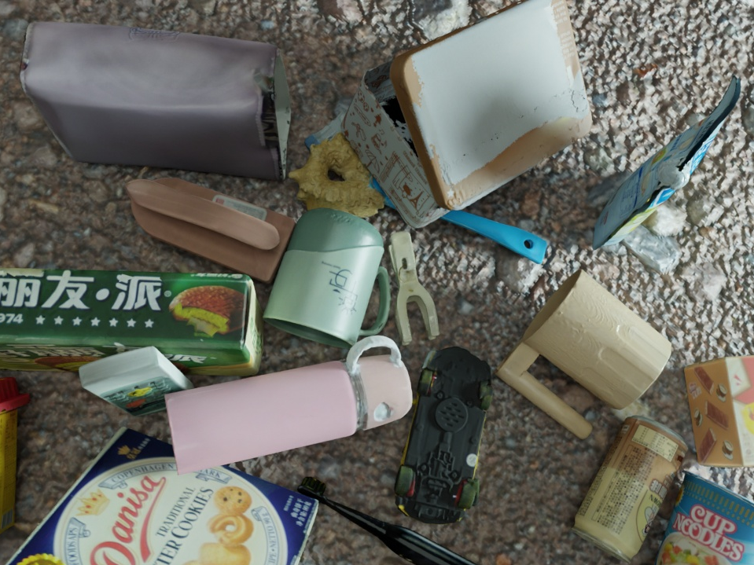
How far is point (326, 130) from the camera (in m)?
0.687
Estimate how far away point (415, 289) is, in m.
0.655
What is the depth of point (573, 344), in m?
0.608
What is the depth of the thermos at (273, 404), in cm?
59.8
